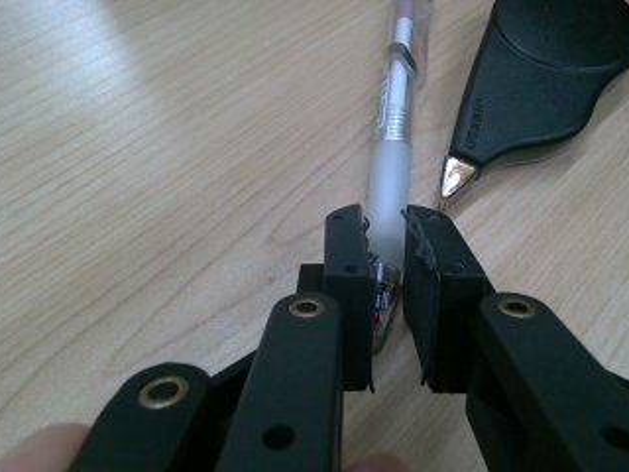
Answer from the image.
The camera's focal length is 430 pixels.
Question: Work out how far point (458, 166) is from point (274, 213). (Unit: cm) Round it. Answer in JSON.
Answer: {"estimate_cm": 5}

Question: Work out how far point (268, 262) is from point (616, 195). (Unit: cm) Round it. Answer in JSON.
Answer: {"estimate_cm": 10}

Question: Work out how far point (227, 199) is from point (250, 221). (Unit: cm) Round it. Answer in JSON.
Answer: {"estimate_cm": 1}

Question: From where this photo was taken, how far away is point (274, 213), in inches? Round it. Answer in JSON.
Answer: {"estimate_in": 5}

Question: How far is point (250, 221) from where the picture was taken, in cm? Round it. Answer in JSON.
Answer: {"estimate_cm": 12}

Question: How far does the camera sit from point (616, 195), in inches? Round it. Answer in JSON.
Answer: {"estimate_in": 5}

